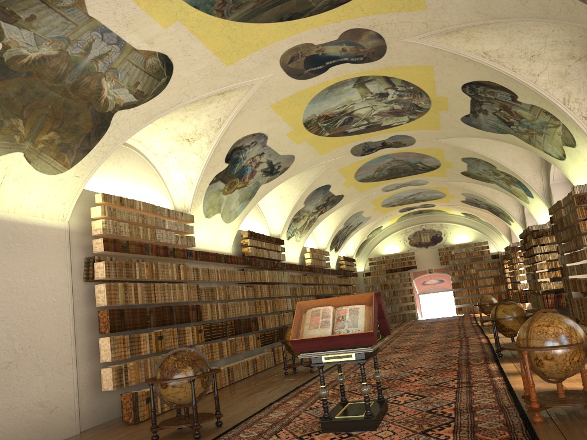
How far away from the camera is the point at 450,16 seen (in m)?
9.82

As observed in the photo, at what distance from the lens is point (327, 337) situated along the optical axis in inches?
288

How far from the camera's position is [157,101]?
1083 centimetres

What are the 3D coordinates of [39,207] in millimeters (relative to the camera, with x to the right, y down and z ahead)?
(-4857, -441, 9711)

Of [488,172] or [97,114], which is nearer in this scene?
[97,114]

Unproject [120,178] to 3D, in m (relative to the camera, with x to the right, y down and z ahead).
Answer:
(-4.28, -1.28, 12.54)

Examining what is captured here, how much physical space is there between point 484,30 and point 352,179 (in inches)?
496

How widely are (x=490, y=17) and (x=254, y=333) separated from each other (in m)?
12.3

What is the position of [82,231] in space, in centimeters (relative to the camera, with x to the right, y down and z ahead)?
(-455, 2, 1095)

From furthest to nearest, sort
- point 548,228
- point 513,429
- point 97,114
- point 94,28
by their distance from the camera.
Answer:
point 548,228 → point 97,114 → point 94,28 → point 513,429

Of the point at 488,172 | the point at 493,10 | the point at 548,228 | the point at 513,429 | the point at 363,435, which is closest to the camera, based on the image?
the point at 513,429

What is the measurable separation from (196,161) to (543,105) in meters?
8.90

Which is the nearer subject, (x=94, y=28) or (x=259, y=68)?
(x=94, y=28)

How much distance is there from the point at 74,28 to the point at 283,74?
5.16 meters

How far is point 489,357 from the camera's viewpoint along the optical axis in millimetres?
13013

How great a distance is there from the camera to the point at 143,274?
1170 centimetres

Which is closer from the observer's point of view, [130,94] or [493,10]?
[493,10]

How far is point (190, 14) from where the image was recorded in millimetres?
9059

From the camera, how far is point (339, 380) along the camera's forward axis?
8.62 m

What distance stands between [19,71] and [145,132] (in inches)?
187

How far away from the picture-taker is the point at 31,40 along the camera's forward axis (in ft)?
25.8

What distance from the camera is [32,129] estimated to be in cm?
897

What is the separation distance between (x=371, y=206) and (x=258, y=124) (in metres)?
16.6
